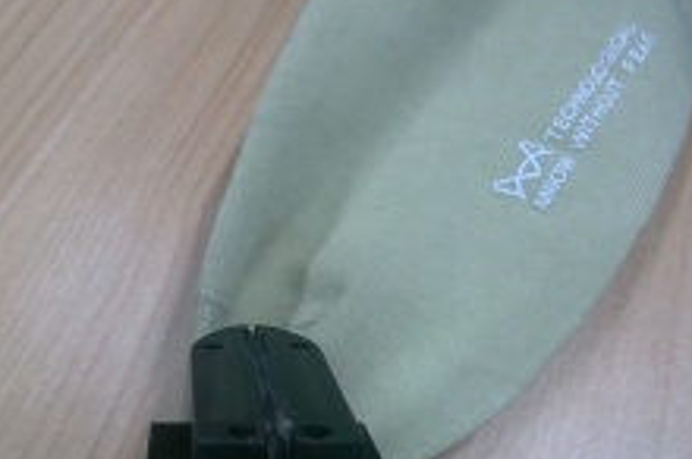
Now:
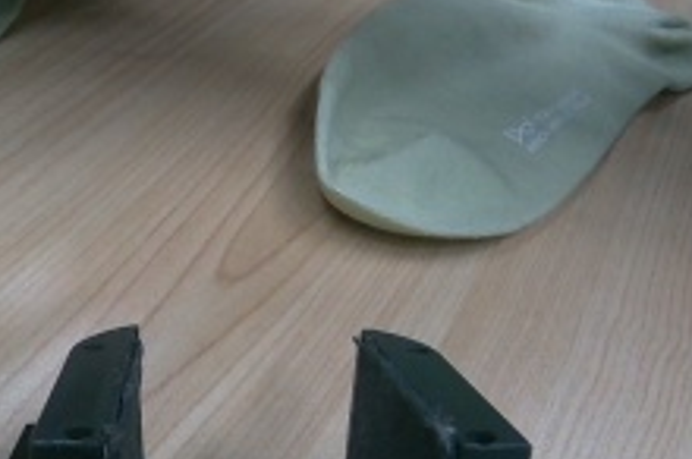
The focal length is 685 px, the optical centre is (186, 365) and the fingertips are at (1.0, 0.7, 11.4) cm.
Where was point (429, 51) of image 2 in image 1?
[372, 85]
